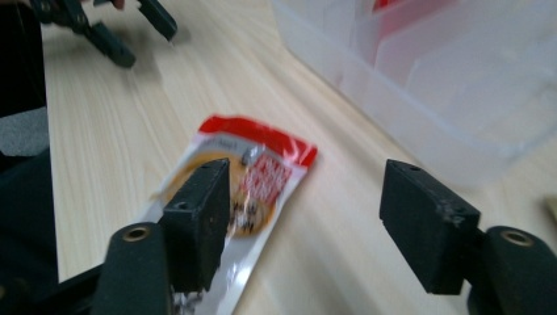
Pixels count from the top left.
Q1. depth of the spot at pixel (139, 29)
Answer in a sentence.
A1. The distance between the lens and the spot at pixel (139, 29) is 34.5 cm.

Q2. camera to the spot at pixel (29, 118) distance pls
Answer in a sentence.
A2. The spot at pixel (29, 118) lies at roughly 123.0 cm from the camera.

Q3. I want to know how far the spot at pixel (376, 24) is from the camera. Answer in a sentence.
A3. From the lens, the spot at pixel (376, 24) is about 17.8 cm away.

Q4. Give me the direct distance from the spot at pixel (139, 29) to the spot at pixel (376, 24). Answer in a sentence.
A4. The spot at pixel (376, 24) lies at a distance from the spot at pixel (139, 29) of about 29.3 cm.

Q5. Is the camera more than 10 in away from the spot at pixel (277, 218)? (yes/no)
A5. No.

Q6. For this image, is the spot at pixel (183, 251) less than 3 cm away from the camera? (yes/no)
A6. No.

